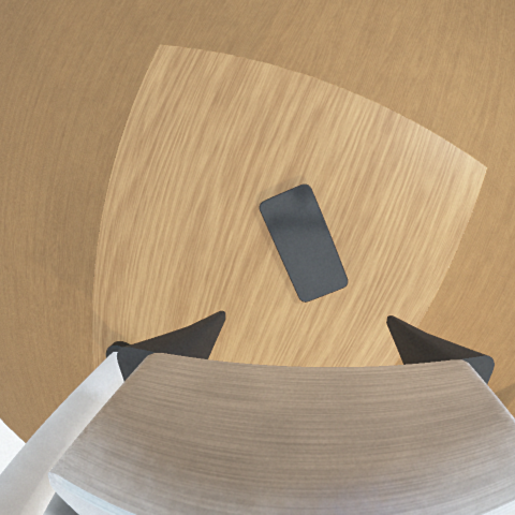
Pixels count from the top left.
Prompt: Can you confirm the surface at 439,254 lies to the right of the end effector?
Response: yes

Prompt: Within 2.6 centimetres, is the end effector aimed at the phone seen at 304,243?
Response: yes

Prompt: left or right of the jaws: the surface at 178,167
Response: left

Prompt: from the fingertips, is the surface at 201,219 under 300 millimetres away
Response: yes

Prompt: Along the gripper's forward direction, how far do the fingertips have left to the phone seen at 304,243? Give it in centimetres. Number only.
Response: 20.5

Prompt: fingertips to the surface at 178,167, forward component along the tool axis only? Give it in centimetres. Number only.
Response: 21.0

